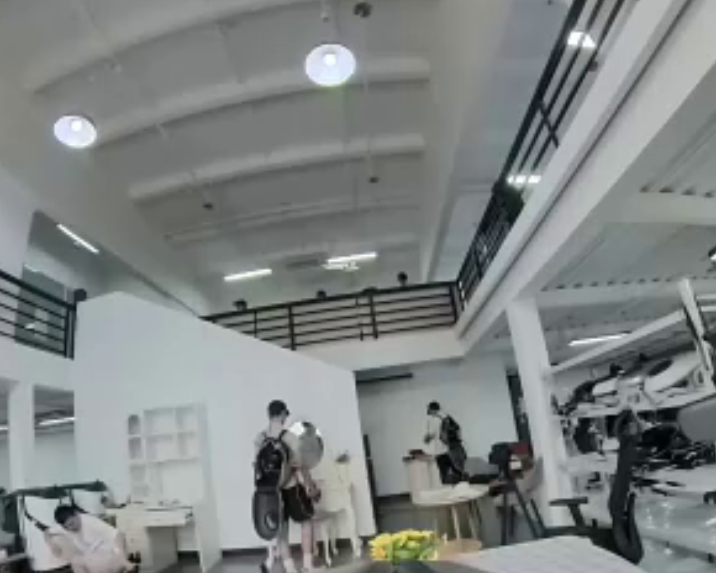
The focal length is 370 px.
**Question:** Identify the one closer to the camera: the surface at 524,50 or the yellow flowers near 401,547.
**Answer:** It looks like the yellow flowers near 401,547 is nearer.

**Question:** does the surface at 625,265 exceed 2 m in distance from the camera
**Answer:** Yes.

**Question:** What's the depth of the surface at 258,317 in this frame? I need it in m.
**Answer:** That's 6.608 m.

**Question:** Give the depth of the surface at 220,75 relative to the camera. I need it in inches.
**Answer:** It's 208.6 in away.

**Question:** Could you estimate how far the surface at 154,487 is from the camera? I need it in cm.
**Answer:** Its depth is about 370.6 cm.

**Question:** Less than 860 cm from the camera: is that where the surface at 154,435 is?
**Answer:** Yes.

